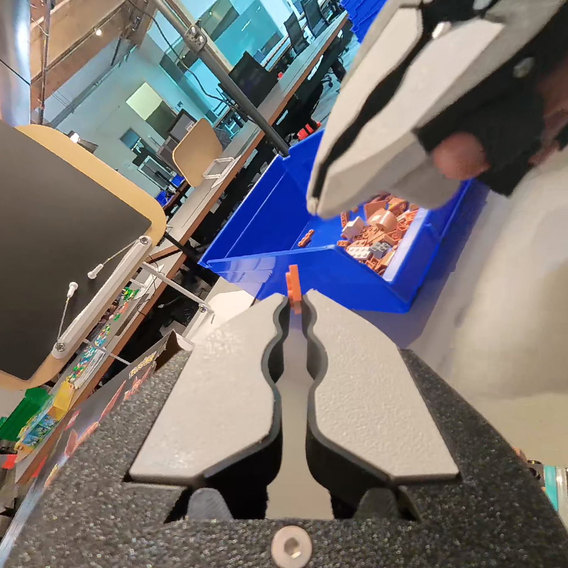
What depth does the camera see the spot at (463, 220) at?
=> 0.313 m.
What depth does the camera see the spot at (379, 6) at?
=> 0.826 m.
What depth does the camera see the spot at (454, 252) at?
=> 0.294 m.
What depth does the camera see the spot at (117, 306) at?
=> 2.085 m.
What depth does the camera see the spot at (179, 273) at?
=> 2.746 m.
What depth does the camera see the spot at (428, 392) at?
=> 0.078 m.
